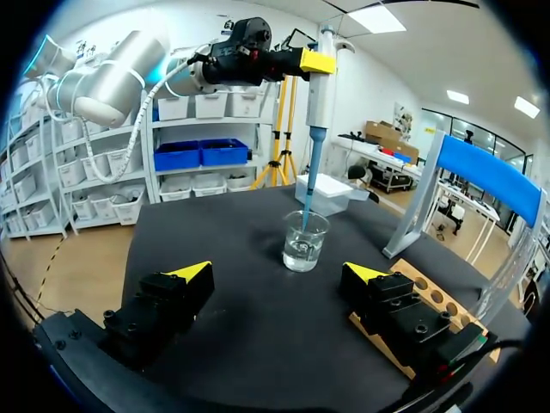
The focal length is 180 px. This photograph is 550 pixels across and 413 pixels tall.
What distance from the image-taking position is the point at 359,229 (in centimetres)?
40.3

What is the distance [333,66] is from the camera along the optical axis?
0.519 ft

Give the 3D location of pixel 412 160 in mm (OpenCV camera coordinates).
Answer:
(2600, -784, 2753)

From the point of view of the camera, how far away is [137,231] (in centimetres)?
30.2

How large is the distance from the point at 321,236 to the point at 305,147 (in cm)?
244.8

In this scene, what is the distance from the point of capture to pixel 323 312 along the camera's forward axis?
0.208 m

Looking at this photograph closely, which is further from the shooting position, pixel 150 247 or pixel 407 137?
pixel 407 137

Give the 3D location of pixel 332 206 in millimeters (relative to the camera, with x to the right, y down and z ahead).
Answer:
(133, 13, 441)

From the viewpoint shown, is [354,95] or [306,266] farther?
[354,95]

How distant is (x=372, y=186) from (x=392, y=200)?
0.523 metres

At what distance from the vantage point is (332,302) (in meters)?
0.224

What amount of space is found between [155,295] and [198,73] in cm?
29.0

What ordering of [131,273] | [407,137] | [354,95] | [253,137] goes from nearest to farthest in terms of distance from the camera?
1. [131,273]
2. [253,137]
3. [354,95]
4. [407,137]

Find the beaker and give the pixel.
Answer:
(305, 241)

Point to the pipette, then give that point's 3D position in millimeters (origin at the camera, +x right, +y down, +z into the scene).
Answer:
(322, 77), at (51, -142, 170)

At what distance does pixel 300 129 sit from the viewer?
236.2 cm

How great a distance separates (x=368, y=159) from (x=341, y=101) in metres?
1.197

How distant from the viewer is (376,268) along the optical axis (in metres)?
0.285

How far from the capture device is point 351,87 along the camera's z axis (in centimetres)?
243.2
